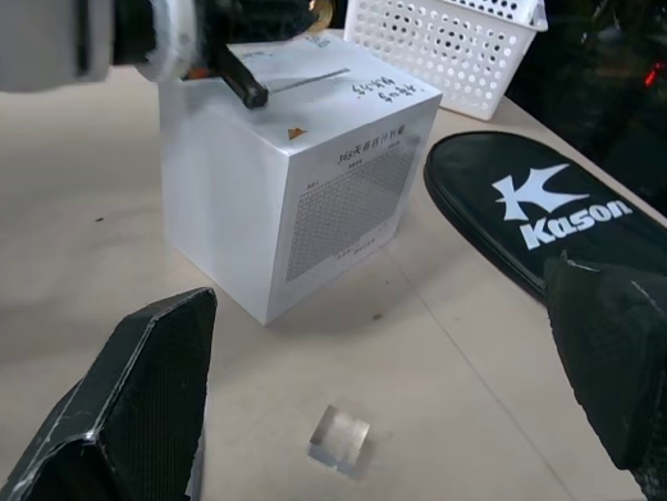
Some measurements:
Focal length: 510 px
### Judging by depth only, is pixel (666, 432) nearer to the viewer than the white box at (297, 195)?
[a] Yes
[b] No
[a]

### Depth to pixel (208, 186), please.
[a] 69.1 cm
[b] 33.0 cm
[b]

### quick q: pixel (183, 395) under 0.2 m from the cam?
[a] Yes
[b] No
[a]

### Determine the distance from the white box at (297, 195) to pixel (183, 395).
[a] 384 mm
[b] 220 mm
[b]

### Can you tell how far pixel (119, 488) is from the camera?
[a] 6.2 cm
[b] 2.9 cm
[a]

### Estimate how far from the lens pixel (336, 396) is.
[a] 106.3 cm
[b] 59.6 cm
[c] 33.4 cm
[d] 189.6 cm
[c]

